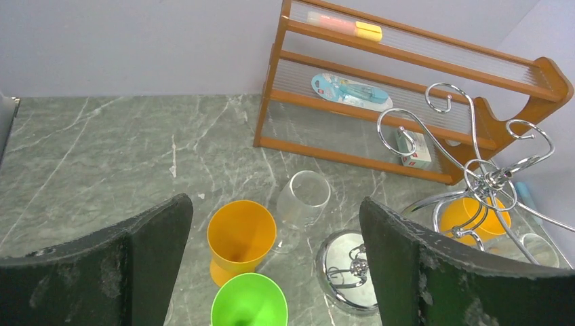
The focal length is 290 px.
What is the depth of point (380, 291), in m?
0.115
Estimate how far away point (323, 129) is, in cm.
72.0
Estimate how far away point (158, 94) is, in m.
0.665
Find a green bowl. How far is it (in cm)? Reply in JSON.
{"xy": [250, 305], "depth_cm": 36.6}
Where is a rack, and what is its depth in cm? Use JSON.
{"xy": [410, 44], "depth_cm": 47.0}
